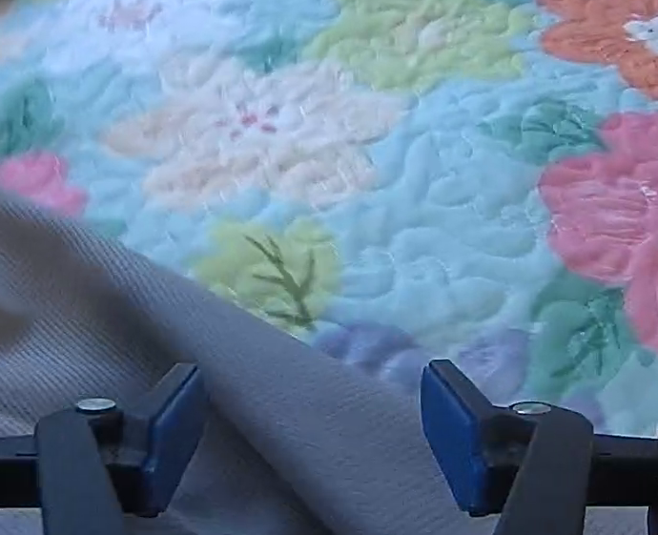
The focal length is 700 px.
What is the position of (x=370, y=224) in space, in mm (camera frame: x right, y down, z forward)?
(18, -18, 306)

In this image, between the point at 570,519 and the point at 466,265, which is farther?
the point at 466,265

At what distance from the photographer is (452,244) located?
0.296 metres

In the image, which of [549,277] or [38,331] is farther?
[549,277]

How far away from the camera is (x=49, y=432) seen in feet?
0.281

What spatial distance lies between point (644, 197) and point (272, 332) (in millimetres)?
199

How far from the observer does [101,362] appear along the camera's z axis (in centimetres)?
22.1

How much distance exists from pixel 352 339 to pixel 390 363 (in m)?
0.017

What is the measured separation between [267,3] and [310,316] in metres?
0.263

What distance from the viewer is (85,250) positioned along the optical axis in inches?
9.88

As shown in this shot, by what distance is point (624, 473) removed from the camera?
3.33 inches

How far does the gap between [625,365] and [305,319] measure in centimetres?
12.5

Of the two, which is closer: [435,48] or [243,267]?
[243,267]

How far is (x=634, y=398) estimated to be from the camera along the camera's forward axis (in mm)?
245

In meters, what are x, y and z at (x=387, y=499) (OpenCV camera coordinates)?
(0.015, 0.059, 0.174)

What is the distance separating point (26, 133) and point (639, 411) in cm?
32.6

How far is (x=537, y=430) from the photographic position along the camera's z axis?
3.54 inches

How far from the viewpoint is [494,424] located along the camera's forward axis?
0.321 feet

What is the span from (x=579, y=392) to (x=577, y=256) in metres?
0.067

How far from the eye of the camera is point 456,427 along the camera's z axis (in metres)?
0.106

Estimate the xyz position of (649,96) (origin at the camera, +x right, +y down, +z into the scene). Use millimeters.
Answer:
(184, -95, 369)

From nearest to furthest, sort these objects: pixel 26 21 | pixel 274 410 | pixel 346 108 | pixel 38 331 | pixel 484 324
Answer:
pixel 274 410 < pixel 38 331 < pixel 484 324 < pixel 346 108 < pixel 26 21

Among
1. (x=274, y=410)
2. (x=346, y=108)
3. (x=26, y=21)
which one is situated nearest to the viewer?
(x=274, y=410)
